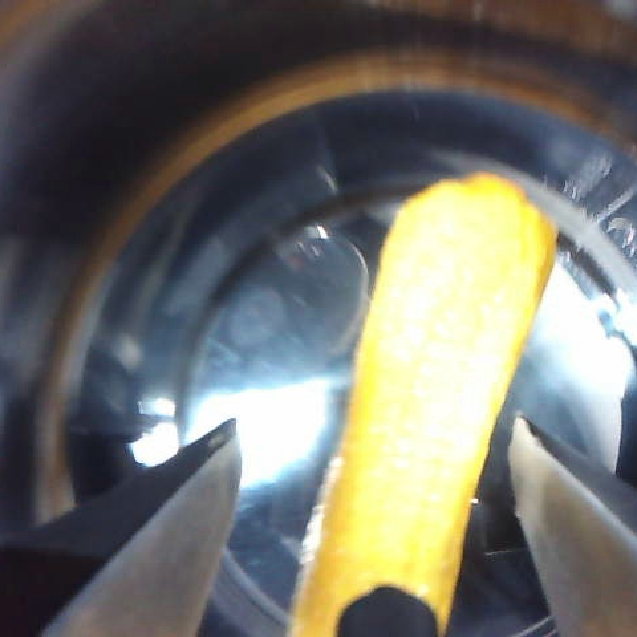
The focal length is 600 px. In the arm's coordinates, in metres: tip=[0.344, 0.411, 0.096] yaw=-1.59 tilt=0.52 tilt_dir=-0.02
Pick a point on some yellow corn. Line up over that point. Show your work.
Yellow corn: pixel (454, 400)
Where the gripper would land: (377, 432)
Gap right in the image ≈ 0.016 m
Gap up in the image ≈ 0.007 m
Image right, in the arm's axes = (cos(yaw), sin(yaw)) = (cos(-1.59), sin(-1.59)) = (-0.019, -1.000)
Image up, in the arm's axes = (-sin(yaw), cos(yaw)) = (1.000, -0.019)
Move = gap right * image right + gap up * image up = 0.016 * (-0.019, -1.000) + 0.007 * (1.000, -0.019) = (0.007, -0.016) m
New position = tip + move = (0.344, 0.411) + (0.007, -0.016) = (0.351, 0.395) m
Length of the move = sqrt(0.007^2 + (-0.016)^2) = 0.017 m
Lined up already (within 0.02 m)? 0.017 < 0.02, so yes
